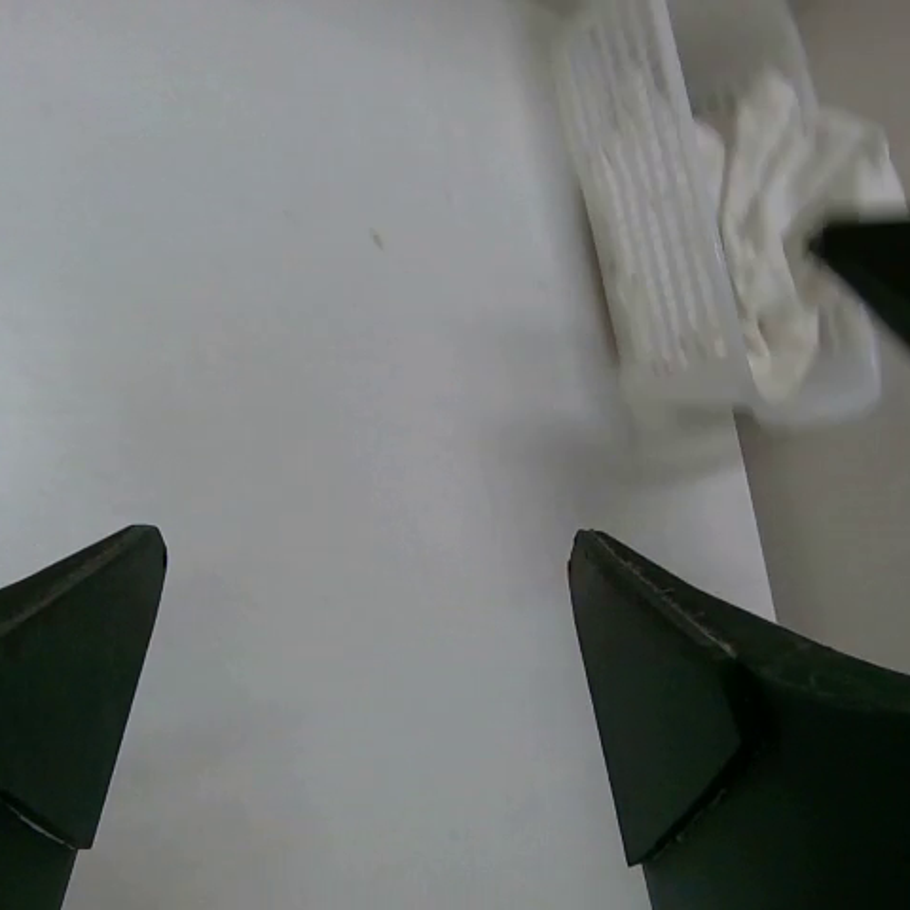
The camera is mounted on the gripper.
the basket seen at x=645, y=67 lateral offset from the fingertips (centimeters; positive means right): +16
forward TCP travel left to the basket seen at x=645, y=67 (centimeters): 41
